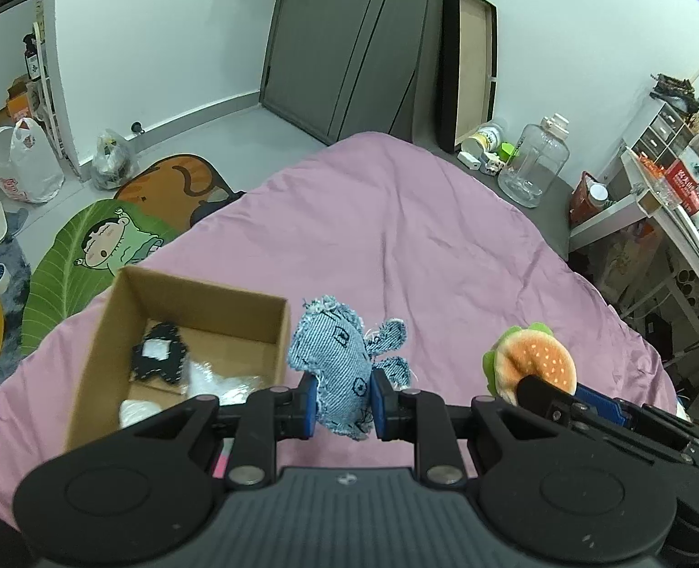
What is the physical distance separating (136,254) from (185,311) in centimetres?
74.3

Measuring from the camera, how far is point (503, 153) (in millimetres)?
783

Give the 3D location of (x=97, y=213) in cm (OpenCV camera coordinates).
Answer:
(-84.4, -24.7, 89.3)

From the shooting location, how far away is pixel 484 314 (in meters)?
0.436

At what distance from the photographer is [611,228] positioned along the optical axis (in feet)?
1.838

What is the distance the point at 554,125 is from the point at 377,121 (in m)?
0.776

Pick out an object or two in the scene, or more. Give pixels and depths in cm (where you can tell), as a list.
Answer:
- clear plastic water jug [534, 167]
- white plastic bag [18, 169]
- open brown cardboard box [122, 306]: 25.3 cm
- frayed blue denim stuffed toy [343, 363]: 14.0 cm
- pink bed cover [395, 247]: 45.7 cm
- green leaf-shaped cartoon rug [86, 260]: 79.1 cm

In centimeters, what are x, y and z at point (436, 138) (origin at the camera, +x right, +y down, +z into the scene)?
(21.3, -35.7, 75.6)

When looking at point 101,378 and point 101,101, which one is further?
point 101,101

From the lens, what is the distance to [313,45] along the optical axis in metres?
1.146

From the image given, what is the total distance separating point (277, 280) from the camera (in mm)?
390

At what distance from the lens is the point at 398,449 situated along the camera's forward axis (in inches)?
12.17

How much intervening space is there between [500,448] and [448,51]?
781 mm

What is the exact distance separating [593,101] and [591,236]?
44.8 cm

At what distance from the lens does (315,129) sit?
1.405 m

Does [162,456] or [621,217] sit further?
[621,217]

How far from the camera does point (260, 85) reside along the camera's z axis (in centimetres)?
141.9

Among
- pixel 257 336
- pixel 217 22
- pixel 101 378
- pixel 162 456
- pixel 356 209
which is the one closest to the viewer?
pixel 162 456
